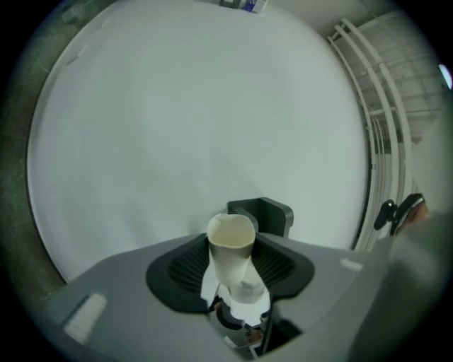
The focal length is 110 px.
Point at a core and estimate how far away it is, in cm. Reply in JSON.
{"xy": [231, 249], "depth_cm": 9.0}
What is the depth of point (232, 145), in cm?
21.8
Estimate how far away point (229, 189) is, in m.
0.224
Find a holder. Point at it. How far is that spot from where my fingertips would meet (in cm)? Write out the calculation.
Where the fingertips would meet: at (235, 229), depth ≈ 11.0 cm
Holder: at (267, 215), depth ≈ 21.1 cm
Forward = object depth - fingertip depth = 21.1 - 11.0 = 10.1 cm
Right of the fingertips ≈ 7.7 cm
Down from the fingertips ≈ 2.0 cm
Straight-line distance = √(forward² + right² + down²) = √(10.1² + 7.7² + 2.0²) = 12.9 cm
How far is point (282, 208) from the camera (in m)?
0.173
